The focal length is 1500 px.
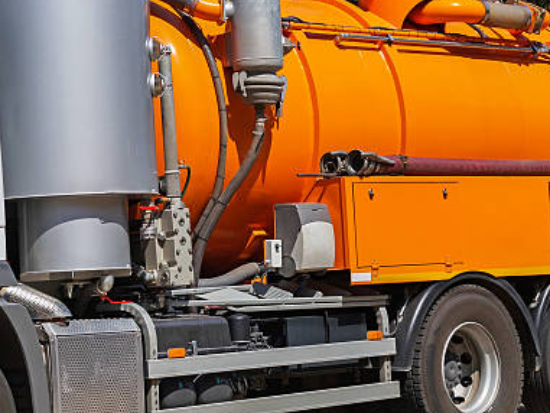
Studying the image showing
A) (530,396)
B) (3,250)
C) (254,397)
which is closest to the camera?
(3,250)

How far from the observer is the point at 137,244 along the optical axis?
9.23 m

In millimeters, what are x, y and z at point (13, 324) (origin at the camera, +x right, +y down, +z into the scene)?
(-1401, 631, 8069)

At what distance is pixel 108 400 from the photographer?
8.40 metres

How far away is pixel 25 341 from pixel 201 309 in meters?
1.61

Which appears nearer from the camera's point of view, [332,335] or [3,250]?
[3,250]

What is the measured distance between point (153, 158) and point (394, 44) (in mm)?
2929

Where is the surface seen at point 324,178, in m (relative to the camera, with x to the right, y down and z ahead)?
(0.34, -0.20, 10.39)

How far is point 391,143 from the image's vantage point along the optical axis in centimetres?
1089

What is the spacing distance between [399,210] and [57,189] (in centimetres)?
300

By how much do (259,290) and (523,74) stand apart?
3.45m

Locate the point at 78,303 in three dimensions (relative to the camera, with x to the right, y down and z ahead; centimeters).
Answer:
(-117, 58, 896)

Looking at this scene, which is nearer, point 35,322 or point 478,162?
point 35,322

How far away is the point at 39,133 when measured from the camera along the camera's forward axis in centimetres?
844

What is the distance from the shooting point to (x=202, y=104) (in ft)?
32.1

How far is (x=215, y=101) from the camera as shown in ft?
32.3

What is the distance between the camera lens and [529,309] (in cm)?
1170

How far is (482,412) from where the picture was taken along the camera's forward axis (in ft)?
36.1

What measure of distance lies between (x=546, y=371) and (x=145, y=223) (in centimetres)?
387

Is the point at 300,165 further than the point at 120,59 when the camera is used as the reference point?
Yes

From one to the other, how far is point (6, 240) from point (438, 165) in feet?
12.0

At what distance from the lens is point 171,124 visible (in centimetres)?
933

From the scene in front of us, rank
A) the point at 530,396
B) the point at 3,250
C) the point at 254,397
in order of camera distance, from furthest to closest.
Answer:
the point at 530,396
the point at 254,397
the point at 3,250
